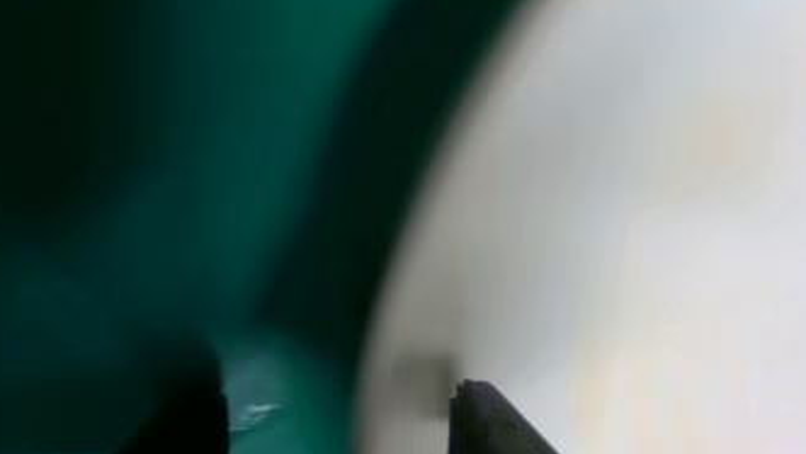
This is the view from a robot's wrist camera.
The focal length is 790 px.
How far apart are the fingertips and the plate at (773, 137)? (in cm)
6.8

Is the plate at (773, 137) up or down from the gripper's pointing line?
up

